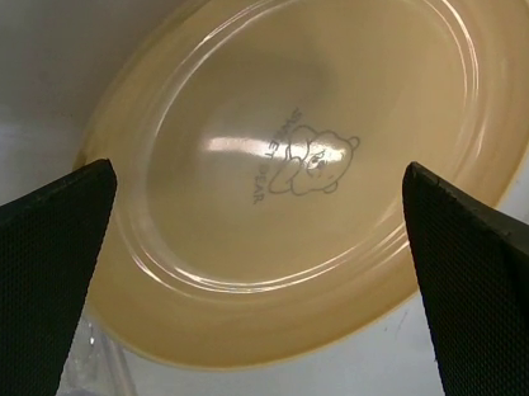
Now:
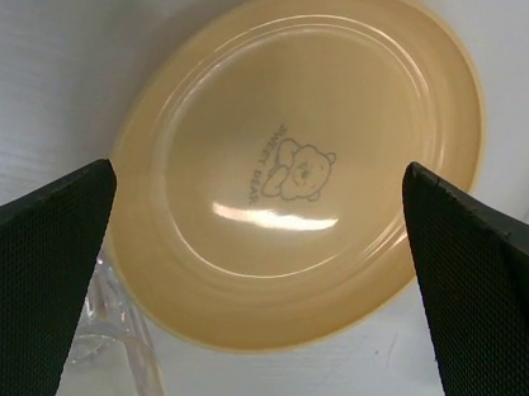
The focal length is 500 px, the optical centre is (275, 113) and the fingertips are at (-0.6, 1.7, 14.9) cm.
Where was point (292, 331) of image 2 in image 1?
[301, 335]
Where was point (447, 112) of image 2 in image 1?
[496, 79]
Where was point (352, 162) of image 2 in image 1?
[379, 145]
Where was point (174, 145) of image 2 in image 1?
[157, 146]
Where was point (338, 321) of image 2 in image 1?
[354, 319]
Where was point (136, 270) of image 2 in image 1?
[112, 297]
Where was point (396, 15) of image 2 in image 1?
out of view
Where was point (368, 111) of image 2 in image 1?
[402, 83]
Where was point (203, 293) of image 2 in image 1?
[196, 306]
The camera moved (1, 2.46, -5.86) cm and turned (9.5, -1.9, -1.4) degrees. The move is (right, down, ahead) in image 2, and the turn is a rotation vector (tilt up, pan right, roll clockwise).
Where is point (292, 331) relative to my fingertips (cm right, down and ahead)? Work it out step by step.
Match in image 1: (301, 335)
Lens distortion: small
Corrected for the turn = (301, 335) rotated by (-9.5, 1.9, 1.4) degrees = (314, 445)
Parallax in y = 445 − 331 = 114 px
Pixels from centre = 445 − 113 = 332 px
Depth = (focal length × move down − pixels from centre × move ahead) / parallax = (500 × 2.46 − 332 × (-5.86)) / 114 = (1230 − (-1945.52)) / 114 = 3175.52 / 114 = 27.9 cm
Right of the camera = (x − centre x) × depth / focal length = (292 − 275) × 27.9 / 500 = 0.9 cm
Down from the camera = (y − centre y) × depth / focal length = (331 − 113) × 27.9 / 500 = 12.2 cm
From the fingertips = (right, down, depth) − fingertips = (0.9, 12.2, 27.9) − (-0.6, 1.7, 14.9) = (1.5, 10.5, 13.0) cm
Would the fingertips close on that exact spot? no
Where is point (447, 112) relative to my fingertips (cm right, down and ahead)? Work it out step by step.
Match in image 1: (496, 79)
Lens distortion: small
Corrected for the turn = (496, 79) rotated by (-9.5, 1.9, 1.4) degrees = (517, 168)
Parallax in x = 517 − 447 = 70 px
Pixels from centre = 517 − 275 = 242 px
Depth = (focal length × move right − pixels from centre × move ahead) / parallax = (500 × 1 − 242 × (-5.86)) / 70 = (500 − (-1418.12)) / 70 = 1918.12 / 70 = 27.4 cm
Right of the camera = (x − centre x) × depth / focal length = (447 − 275) × 27.4 / 500 = 9.4 cm
Down from the camera = (y − centre y) × depth / focal length = (112 − 113) × 27.4 / 500 = -0.1 cm
From the fingertips = (right, down, depth) − fingertips = (9.4, -0.1, 27.4) − (-0.6, 1.7, 14.9) = (10.0, -1.8, 12.5) cm
Would the fingertips close on that exact spot? no
